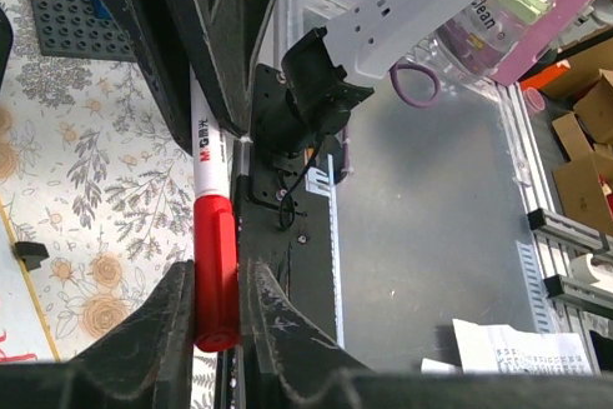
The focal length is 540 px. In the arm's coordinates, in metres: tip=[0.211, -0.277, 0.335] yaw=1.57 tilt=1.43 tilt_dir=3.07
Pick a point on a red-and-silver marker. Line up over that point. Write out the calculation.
Red-and-silver marker: at (215, 223)
Spot straight below the gripper: (223, 274)
Gap right in the image ~ -0.006 m
Gap up in the image ~ 0.011 m
Image right, in the arm's axes = (cos(yaw), sin(yaw)) = (cos(1.57), sin(1.57)) = (0.001, 1.000)
Image up, in the arm's axes = (-sin(yaw), cos(yaw)) = (-1.000, 0.001)
Move = gap right * image right + gap up * image up = -0.006 * (0.001, 1.000) + 0.011 * (-1.000, 0.001) = (-0.011, -0.006) m
New position = tip + move = (0.211, -0.277) + (-0.011, -0.006) = (0.200, -0.283) m
Length of the move = sqrt((-0.011)**2 + (-0.006)**2) = 0.013 m
Lined up before the move (within 0.02 m)? 0.013 < 0.02, so yes
